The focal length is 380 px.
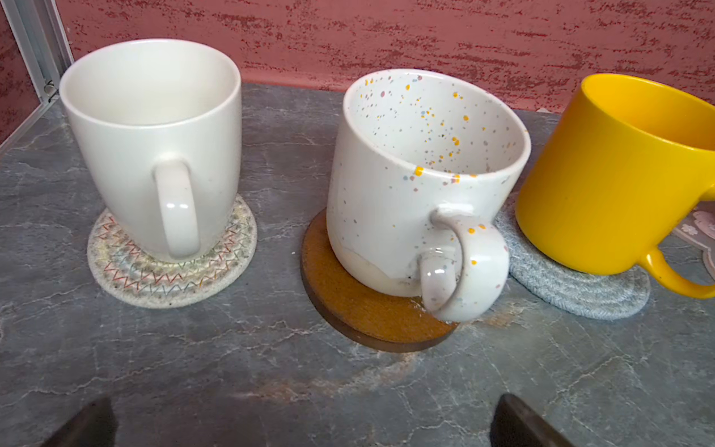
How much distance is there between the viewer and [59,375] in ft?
0.577

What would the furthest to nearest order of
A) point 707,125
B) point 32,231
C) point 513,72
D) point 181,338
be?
point 513,72 → point 707,125 → point 32,231 → point 181,338

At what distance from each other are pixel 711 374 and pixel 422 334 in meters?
0.173

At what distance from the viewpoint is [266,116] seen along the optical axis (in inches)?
14.05

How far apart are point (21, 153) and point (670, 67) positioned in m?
0.646

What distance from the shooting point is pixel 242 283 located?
9.14 inches

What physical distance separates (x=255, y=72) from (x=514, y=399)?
411 millimetres

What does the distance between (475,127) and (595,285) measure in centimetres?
13.7

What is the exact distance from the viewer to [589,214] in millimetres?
247

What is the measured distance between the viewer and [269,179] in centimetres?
29.9

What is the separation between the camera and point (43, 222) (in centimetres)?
22.9

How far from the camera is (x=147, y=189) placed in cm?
16.0

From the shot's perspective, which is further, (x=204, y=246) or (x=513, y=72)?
(x=513, y=72)

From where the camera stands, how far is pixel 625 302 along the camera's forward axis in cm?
27.4

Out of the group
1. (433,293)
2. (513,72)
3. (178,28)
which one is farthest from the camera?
(513,72)

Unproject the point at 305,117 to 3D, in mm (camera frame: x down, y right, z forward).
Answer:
(-98, -53, 368)

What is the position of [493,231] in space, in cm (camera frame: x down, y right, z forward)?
(0.2, 4.9, 15.3)

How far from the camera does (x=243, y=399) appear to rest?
189mm

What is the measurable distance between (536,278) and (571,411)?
77mm

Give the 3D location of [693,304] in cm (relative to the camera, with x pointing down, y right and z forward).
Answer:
(4.9, 22.1, 29.6)

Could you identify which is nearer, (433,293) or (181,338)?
(433,293)

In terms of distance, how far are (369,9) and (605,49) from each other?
0.843ft

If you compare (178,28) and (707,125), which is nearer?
(707,125)
